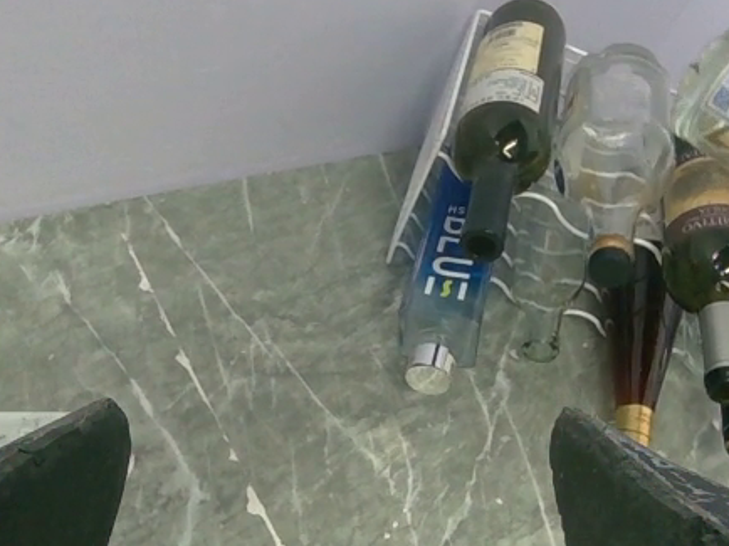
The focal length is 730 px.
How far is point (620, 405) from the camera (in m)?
0.580
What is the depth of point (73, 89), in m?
0.505
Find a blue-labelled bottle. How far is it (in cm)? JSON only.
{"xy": [444, 298], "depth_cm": 53.2}
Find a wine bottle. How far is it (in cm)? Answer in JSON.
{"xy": [513, 76], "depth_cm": 53.6}
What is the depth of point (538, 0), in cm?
62.2
